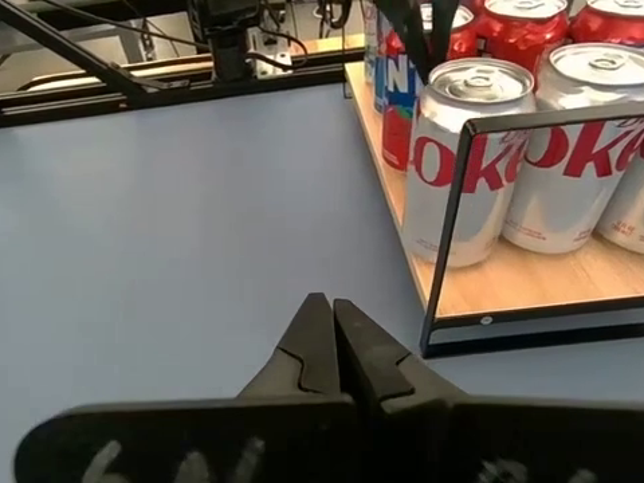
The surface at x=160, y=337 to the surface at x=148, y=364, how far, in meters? That's roughly 0.023 meters.
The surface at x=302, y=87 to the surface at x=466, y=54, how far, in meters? That's roughly 0.352 meters.
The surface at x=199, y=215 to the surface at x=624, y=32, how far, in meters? That's roughly 0.364 meters.
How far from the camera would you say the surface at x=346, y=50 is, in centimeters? That's 66.3 centimeters.
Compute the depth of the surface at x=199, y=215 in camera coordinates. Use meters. About 0.428 meters from the camera.
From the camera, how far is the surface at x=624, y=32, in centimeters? I'd estimate 29.9 centimeters.
